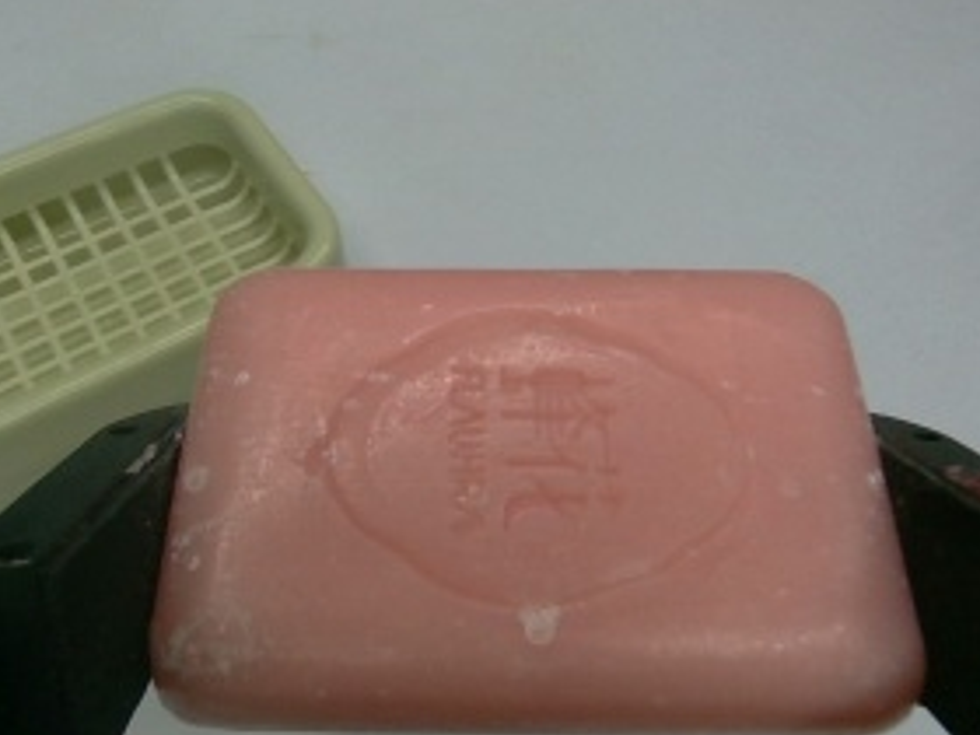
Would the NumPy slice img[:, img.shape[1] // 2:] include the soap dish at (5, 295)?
no
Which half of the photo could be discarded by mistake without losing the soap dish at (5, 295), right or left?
right
